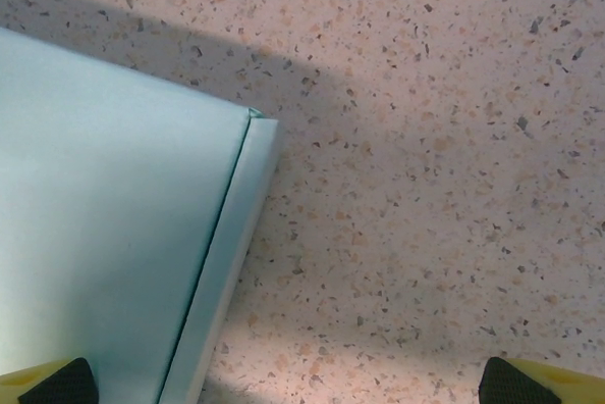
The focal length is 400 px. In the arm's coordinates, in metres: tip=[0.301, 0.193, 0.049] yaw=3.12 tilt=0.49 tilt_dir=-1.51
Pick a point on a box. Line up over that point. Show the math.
Box: at (75, 207)
Spot straight below the gripper: (291, 338)
Error right in the image ≈ -0.049 m
Error up in the image ≈ 0.041 m
Image right, in the arm's axes = (cos(yaw), sin(yaw)) = (cos(3.12), sin(3.12)) = (-1.000, 0.022)
Image up, in the arm's axes = (-sin(yaw), cos(yaw)) = (-0.022, -1.000)
Move = error right × image right + error up × image up = -0.049 × (-1.000, 0.022) + 0.041 × (-0.022, -1.000) = (0.048, -0.042) m
New position = tip + move = (0.301, 0.193) + (0.048, -0.042) = (0.349, 0.151) m
Length of the move = √(0.048² + (-0.042)²) = 0.064 m
Lined up already (within 0.02 m)? 0.064 ≥ 0.02, so no
